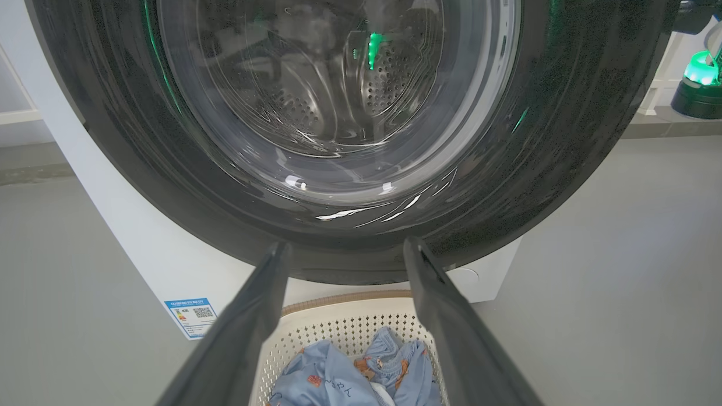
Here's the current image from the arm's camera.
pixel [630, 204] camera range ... 0.834 m
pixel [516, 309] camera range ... 0.560 m
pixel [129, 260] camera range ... 0.675 m
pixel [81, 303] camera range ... 0.580 m
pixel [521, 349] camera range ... 0.494 m
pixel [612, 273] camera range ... 0.626 m
